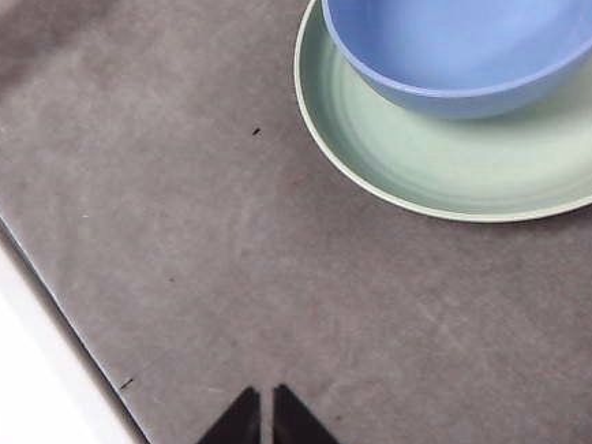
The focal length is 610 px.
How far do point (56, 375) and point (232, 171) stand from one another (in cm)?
15.1

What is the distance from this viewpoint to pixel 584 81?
12.59 inches

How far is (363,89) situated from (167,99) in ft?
0.408

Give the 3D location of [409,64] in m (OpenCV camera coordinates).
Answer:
(0.059, -0.081, 0.329)

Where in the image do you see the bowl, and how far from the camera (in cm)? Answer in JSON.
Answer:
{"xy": [480, 18], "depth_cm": 33.2}

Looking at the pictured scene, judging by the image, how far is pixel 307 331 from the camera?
30.7 cm

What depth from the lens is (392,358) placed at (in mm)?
291

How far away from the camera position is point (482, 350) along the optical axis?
0.282 m

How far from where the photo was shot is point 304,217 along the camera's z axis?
332mm

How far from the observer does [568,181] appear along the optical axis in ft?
0.965

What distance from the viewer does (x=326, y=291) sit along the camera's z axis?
0.313m

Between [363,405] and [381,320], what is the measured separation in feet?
0.136

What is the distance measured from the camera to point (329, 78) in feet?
1.170

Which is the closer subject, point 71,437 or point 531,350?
point 531,350

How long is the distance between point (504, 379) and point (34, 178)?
30.1 cm

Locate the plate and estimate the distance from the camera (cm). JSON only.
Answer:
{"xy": [457, 165], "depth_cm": 31.8}

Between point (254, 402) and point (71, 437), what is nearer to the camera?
point (254, 402)

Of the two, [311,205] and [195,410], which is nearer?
[195,410]

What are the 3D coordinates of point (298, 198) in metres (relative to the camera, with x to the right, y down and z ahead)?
(0.001, -0.013, 0.337)
